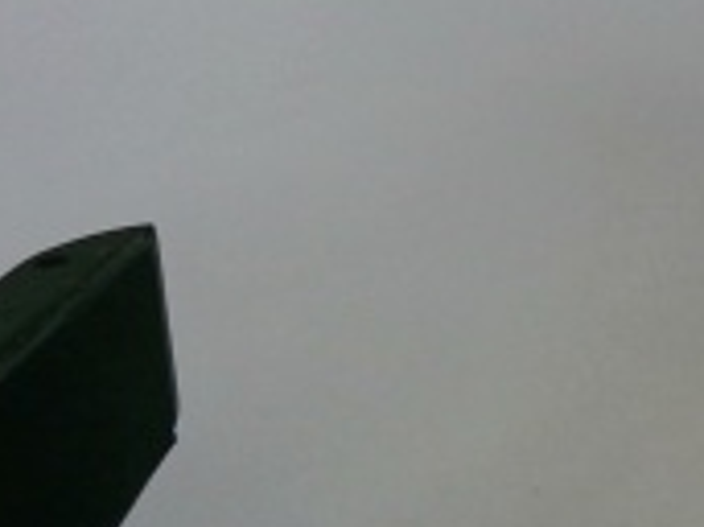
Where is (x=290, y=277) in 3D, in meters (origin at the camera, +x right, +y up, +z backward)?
(-0.018, -0.004, -0.299)

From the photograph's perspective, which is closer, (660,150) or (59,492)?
(59,492)

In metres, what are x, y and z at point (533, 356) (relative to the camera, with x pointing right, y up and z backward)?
(0.058, -0.029, -0.280)

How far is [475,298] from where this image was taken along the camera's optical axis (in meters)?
0.297

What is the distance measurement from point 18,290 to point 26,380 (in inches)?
0.49

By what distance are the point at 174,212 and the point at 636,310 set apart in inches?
6.32

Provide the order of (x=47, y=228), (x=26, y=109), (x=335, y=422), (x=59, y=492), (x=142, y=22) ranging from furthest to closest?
1. (x=142, y=22)
2. (x=26, y=109)
3. (x=47, y=228)
4. (x=335, y=422)
5. (x=59, y=492)

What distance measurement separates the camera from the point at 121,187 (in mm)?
326

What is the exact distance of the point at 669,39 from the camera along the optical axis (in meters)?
0.451

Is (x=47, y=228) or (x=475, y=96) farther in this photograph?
(x=475, y=96)

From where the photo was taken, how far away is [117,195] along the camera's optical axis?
32.4 centimetres

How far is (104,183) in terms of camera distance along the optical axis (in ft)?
1.077

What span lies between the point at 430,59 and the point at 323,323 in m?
0.175

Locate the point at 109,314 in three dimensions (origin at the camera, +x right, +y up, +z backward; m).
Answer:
(-0.020, -0.004, -0.082)

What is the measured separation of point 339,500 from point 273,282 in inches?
3.25

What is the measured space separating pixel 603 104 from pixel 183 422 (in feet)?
0.791

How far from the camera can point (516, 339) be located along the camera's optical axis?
285mm

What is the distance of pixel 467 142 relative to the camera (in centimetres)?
36.5

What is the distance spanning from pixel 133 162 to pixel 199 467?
0.436 ft

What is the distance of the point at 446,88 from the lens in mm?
394

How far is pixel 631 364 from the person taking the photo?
0.915 ft

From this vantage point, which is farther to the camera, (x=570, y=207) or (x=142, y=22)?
(x=142, y=22)

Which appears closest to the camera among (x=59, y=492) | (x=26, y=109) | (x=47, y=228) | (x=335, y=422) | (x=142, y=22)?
(x=59, y=492)
